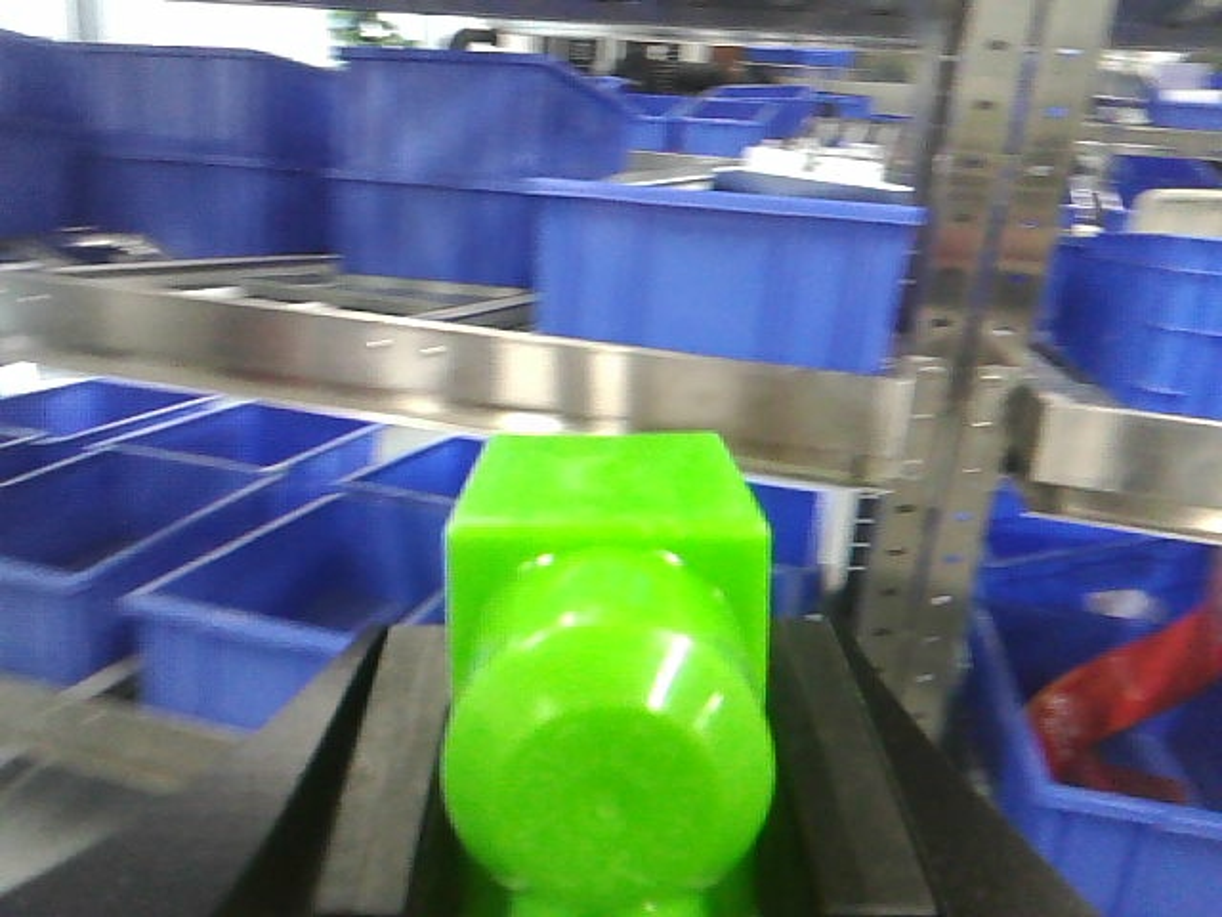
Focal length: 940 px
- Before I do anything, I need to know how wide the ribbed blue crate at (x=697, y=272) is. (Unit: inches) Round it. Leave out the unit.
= 6
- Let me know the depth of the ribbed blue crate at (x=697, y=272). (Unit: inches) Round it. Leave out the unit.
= 34
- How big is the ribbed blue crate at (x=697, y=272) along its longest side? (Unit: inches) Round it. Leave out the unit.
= 13
